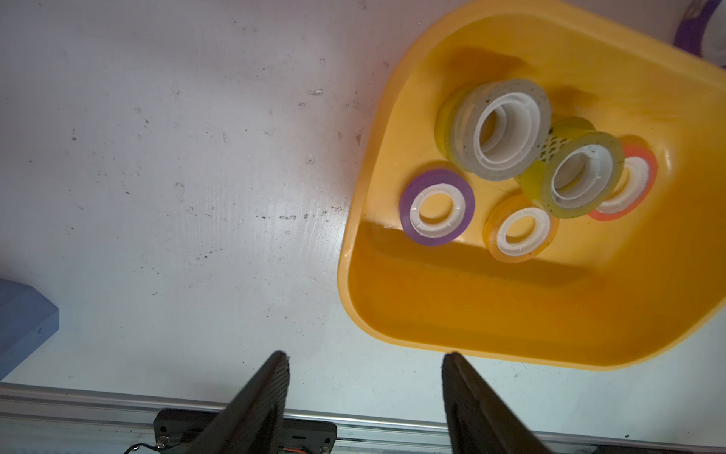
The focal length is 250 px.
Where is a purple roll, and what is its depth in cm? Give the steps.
Location: (435, 182)
Endpoints: (408, 235), (464, 179)
Size in the image = √((464 - 408)² + (235 - 179)²) = 79 px
Actual size ≈ 5.3 cm
Distance = focal length × actual size / size in the image = 250 × 5.3 / 79 = 16.8 cm
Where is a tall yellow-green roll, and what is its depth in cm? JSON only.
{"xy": [571, 178], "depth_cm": 15.8}
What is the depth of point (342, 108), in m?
0.156
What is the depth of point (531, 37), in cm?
10.3
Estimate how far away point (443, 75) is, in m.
0.149
